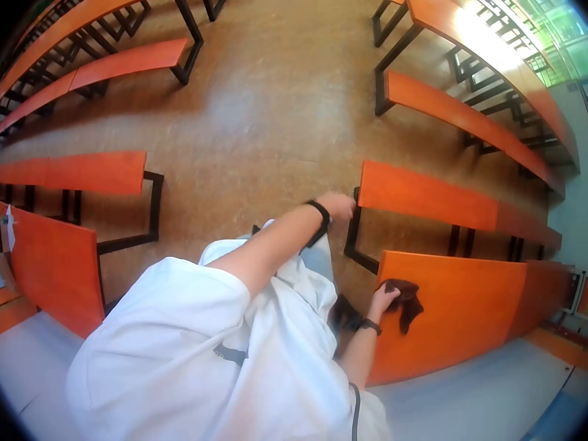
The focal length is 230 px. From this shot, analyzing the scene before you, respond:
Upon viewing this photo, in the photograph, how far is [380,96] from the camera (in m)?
1.362

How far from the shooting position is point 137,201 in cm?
129.1

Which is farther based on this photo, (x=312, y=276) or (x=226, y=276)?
(x=312, y=276)

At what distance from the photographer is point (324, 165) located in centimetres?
148.8

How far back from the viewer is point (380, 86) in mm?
1378

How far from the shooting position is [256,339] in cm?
22.0

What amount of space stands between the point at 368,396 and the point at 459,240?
1.714 m

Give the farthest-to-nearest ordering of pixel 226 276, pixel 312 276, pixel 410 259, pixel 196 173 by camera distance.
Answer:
pixel 196 173 > pixel 410 259 > pixel 312 276 > pixel 226 276

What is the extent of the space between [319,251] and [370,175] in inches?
22.21

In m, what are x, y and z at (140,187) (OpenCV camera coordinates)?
(-0.838, -0.177, 1.011)

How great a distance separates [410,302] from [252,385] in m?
0.727

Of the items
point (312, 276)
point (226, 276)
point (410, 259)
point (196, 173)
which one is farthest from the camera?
point (196, 173)

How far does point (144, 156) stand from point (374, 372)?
153.5 centimetres

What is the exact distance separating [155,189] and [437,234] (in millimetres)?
2131

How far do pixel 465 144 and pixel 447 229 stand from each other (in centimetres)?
78.4

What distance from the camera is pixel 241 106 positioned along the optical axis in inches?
54.64

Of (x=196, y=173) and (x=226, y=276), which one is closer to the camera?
(x=226, y=276)

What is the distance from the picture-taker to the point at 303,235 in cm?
39.2

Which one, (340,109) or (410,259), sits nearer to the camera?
(410,259)

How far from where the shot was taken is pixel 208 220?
1.401m

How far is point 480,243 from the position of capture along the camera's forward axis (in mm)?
1493

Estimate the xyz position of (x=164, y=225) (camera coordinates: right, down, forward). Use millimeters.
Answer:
(-896, 37, 1370)

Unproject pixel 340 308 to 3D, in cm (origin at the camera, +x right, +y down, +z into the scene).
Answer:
(30.0, 57.9, 137.3)
